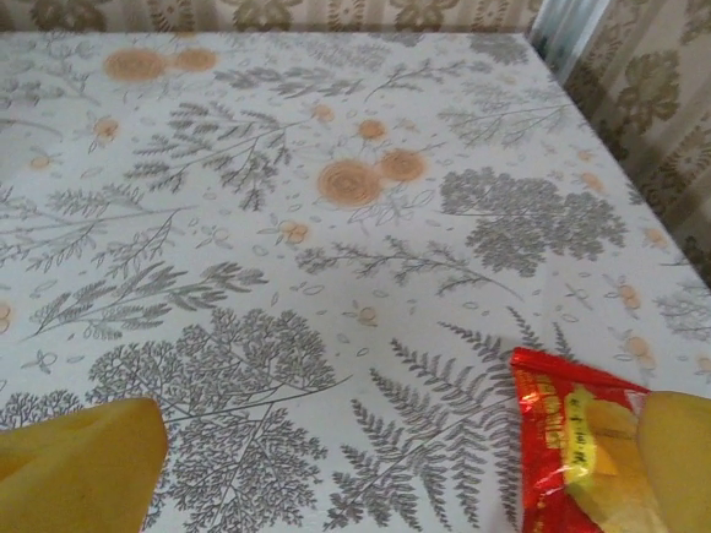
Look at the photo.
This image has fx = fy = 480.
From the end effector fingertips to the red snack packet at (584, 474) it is 15 centimetres.
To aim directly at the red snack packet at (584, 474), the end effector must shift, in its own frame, down.
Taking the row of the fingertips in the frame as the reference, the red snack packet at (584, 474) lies below it.
